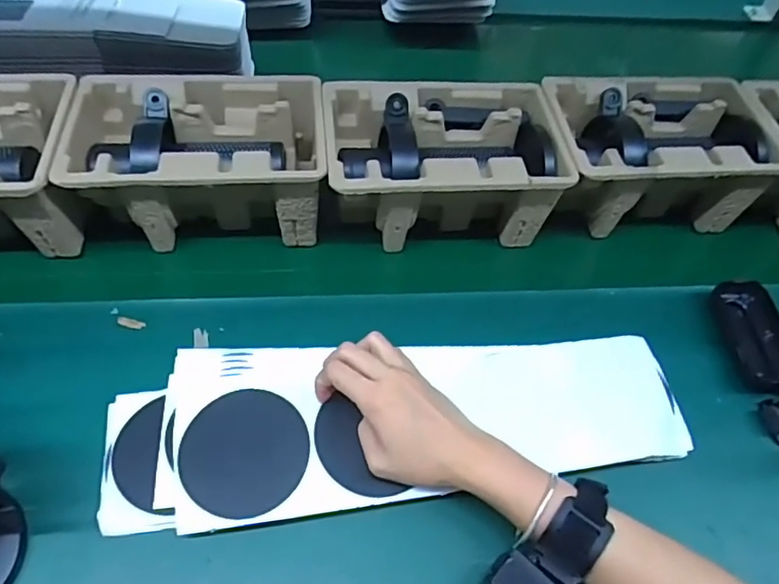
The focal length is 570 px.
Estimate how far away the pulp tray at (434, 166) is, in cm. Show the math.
Opposite edges: (327, 173), (578, 173)
Real size ≈ 25.4 cm
Apparent size = 578 - 327 = 251 px
Depth = focal length × real size / apparent size = 570 × 25.4 / 251 = 57.7 cm
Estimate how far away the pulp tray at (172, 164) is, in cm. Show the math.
Opposite edges: (51, 162), (327, 164)
Real size ≈ 26.7 cm
Apparent size = √((327 - 51)² + (164 - 162)²) = 276 px
Depth = focal length × real size / apparent size = 570 × 26.7 / 276 = 55.1 cm
